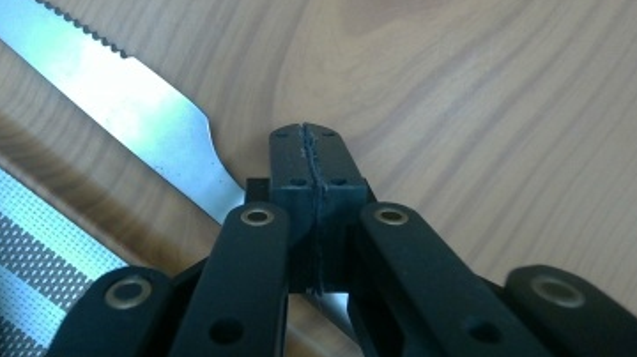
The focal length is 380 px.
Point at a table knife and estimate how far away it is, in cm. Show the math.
Position in the image: (138, 112)
Edges: (65, 96), (110, 43)
Apparent size = sqrt((110 - 65)**2 + (96 - 43)**2) = 70 px
Real size ~ 1.9 cm
Depth = focal length * real size / apparent size = 380 * 1.9 / 70 = 10.3 cm
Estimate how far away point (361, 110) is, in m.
0.110
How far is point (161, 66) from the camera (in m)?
0.107
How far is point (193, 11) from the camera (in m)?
0.108
